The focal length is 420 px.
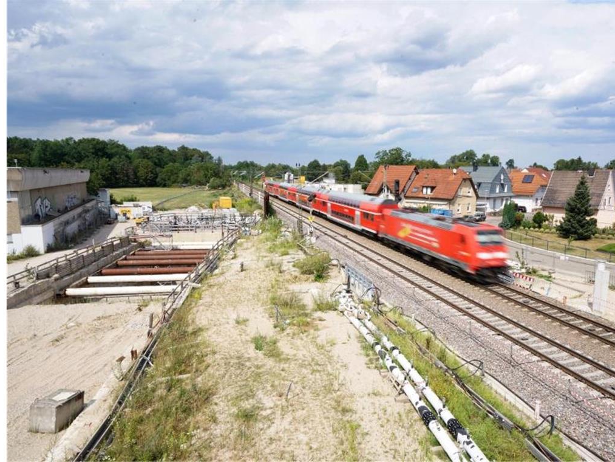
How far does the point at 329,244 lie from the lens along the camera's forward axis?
101ft

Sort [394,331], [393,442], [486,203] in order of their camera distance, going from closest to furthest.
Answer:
[393,442], [394,331], [486,203]

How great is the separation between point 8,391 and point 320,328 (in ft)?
34.0

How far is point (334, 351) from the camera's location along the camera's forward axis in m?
13.4

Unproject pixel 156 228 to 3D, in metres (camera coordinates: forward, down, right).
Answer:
(46.09, -0.29, -16.53)

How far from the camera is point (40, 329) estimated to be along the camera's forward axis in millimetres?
19539

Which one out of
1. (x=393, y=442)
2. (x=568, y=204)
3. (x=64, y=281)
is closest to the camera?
(x=393, y=442)

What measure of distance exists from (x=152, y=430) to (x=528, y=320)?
44.6ft

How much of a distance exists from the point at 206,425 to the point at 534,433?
24.3ft

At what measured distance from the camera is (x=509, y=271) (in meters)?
23.1

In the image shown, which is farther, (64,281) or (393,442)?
(64,281)

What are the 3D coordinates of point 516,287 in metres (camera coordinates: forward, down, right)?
(20.50, 2.81, 10.35)

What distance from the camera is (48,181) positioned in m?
40.1

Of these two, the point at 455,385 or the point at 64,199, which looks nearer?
the point at 455,385

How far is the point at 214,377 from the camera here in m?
12.1

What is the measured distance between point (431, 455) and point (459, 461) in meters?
0.60

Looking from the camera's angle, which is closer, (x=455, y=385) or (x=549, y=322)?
(x=455, y=385)

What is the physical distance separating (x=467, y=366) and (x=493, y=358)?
44.4 inches

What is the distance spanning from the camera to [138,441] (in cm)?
917

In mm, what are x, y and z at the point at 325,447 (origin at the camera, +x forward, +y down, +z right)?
(8845, 4566, 373)

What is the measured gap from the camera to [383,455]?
8.50 metres

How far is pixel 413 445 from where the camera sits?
8.79 meters

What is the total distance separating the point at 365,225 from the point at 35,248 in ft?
85.3
